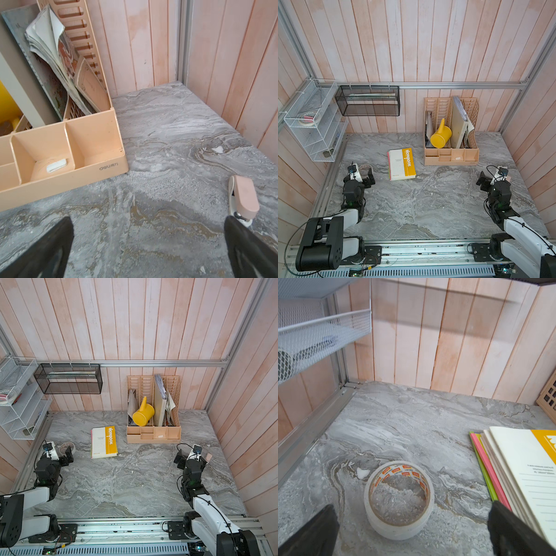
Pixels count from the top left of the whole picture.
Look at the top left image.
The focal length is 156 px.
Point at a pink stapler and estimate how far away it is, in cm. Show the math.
Pixel: (242, 197)
Endpoints: (228, 201), (258, 200)
Size in pixels = √((258 - 228)² + (201 - 200)²) = 30 px
Real size ≈ 4.2 cm
Depth = focal length · real size / size in pixels = 156 · 4.2 / 30 = 21.8 cm
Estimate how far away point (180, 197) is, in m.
0.260
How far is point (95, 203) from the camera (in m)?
0.264
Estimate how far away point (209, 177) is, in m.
0.283
